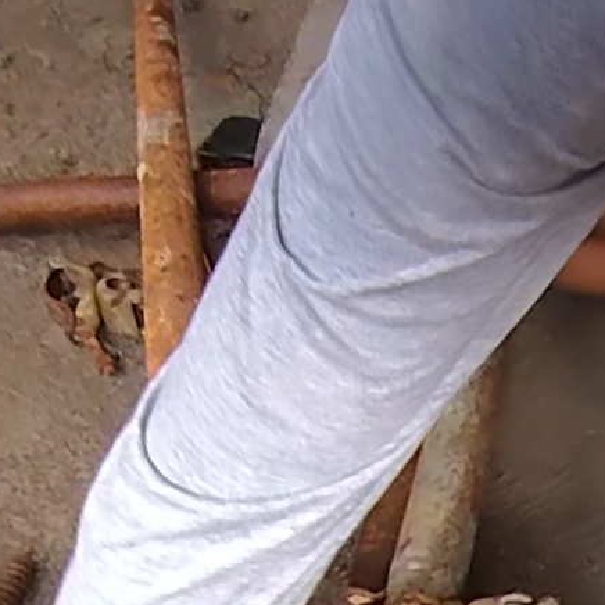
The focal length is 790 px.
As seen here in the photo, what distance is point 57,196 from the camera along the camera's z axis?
2.550 ft

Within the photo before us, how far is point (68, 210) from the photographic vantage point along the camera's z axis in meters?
0.78

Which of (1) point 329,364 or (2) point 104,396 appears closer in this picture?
(1) point 329,364

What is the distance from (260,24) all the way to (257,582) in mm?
1116

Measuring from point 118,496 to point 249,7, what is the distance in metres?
1.17

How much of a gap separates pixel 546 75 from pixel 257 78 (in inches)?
38.31

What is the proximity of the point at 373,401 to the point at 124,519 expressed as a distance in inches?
3.77

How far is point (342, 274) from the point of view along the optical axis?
0.743 feet

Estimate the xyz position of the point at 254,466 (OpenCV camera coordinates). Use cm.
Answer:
(-1.5, 5.3, 25.2)

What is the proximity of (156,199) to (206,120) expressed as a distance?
44.6 cm

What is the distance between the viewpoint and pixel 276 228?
235mm

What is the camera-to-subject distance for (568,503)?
65.6 centimetres

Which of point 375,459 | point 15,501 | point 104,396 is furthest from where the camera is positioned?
point 104,396

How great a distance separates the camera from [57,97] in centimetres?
106.8

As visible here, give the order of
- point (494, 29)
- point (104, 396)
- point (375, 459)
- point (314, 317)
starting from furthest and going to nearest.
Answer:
point (104, 396)
point (375, 459)
point (314, 317)
point (494, 29)

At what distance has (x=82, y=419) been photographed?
2.304 feet

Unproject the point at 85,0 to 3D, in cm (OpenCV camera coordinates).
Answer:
(-35.5, -49.3, 131.0)

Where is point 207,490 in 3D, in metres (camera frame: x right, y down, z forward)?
(-0.031, 0.061, 0.257)

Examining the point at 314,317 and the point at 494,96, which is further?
the point at 314,317

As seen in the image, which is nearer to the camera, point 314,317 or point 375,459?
point 314,317

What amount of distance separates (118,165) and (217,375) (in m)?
0.79

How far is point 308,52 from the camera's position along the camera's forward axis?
36.32 inches

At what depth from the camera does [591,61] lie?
17.9cm
